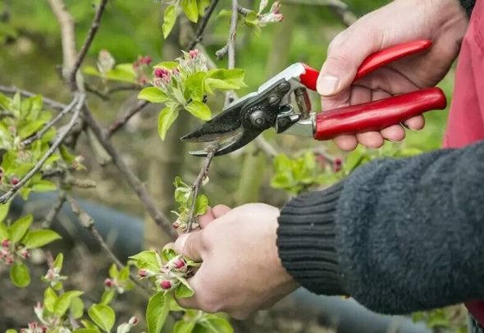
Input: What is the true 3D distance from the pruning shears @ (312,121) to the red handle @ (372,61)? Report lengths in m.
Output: I'd say 0.073 meters.
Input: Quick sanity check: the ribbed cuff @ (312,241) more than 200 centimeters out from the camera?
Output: no
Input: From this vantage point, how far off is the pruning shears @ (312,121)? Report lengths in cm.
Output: It's about 107.9 centimeters away.
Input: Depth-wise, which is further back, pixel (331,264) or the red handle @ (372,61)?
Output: The red handle @ (372,61) is more distant.
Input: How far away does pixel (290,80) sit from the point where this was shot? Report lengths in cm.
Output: 105.1 centimeters, roughly.
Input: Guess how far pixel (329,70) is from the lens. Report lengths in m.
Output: Depth: 1.060 meters.
